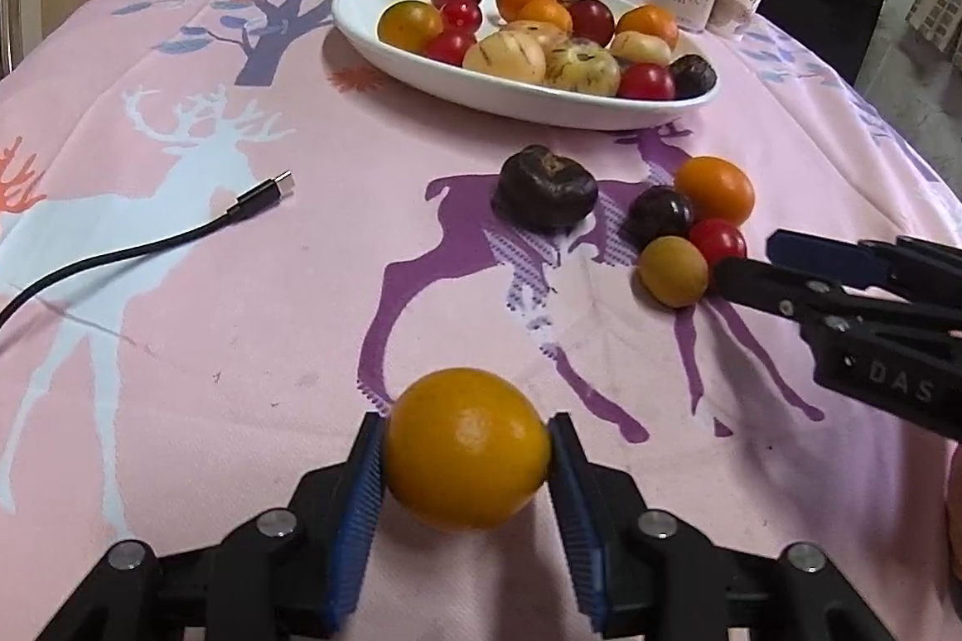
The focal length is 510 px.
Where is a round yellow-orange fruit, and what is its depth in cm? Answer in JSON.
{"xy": [466, 450], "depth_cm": 10.2}
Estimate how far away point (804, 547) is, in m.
0.064
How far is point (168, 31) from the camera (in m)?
0.295
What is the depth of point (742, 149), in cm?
29.1
